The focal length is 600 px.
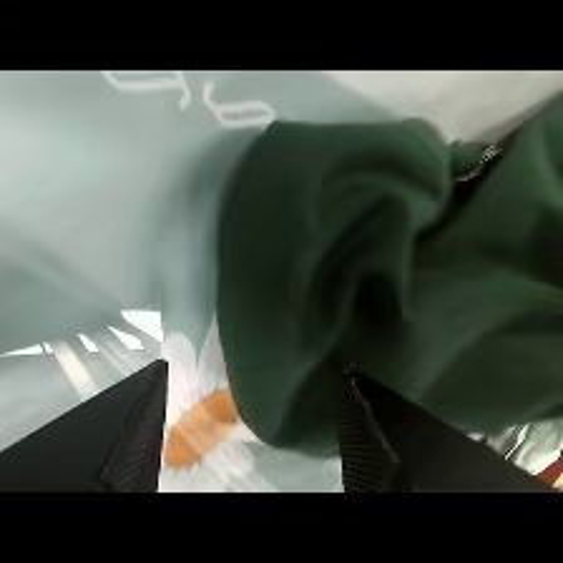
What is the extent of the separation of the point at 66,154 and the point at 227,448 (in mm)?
157

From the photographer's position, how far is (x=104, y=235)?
0.154 meters

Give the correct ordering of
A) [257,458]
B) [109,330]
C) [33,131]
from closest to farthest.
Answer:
1. [33,131]
2. [109,330]
3. [257,458]

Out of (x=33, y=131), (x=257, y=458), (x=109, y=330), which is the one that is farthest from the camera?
(x=257, y=458)

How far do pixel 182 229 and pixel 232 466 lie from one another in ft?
0.442

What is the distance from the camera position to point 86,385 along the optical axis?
0.563ft

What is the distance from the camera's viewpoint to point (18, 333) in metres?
0.146

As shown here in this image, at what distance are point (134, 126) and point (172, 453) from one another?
12.9cm

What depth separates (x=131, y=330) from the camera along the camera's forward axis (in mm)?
175

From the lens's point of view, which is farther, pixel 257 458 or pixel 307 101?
pixel 257 458

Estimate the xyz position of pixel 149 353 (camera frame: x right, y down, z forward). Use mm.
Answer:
(-34, 19, 185)

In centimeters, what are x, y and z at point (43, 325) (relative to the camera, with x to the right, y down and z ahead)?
(-5.4, 0.9, 15.0)

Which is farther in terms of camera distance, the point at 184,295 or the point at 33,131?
the point at 184,295

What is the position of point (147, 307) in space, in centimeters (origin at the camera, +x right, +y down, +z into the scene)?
(-3.3, 0.5, 17.5)

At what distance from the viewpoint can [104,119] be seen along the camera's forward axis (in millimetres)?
135

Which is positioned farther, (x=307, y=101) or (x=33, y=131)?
(x=307, y=101)

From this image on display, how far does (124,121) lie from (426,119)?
0.138m

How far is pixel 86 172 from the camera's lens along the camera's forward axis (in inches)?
5.53

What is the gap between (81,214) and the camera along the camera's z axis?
0.477 ft

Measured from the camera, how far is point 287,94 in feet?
0.573

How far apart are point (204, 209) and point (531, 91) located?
200 mm

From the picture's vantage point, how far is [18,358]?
14.9 centimetres
